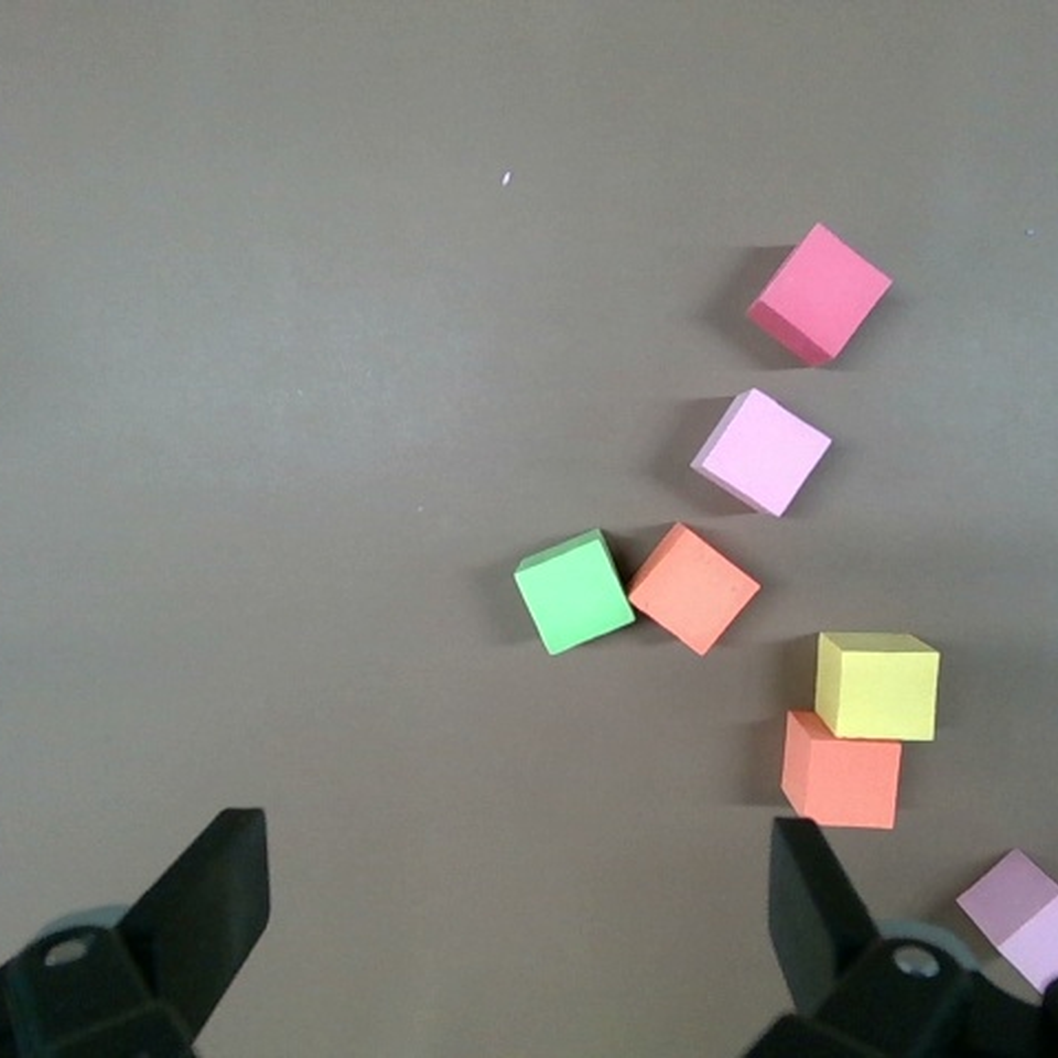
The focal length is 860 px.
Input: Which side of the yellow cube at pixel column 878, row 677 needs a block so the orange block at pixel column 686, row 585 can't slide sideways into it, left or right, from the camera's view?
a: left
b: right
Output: a: left
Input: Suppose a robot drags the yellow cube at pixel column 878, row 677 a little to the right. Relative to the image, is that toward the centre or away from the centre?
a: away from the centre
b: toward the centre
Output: a: away from the centre
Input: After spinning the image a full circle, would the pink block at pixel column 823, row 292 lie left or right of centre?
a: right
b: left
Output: a: right
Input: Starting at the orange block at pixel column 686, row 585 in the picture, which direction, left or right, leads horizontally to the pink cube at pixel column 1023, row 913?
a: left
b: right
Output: b: right
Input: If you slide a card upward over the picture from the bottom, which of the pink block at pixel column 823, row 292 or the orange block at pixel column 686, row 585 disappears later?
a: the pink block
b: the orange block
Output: a: the pink block
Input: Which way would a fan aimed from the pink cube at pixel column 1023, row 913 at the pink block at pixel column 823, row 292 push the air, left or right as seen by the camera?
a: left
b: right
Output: a: left
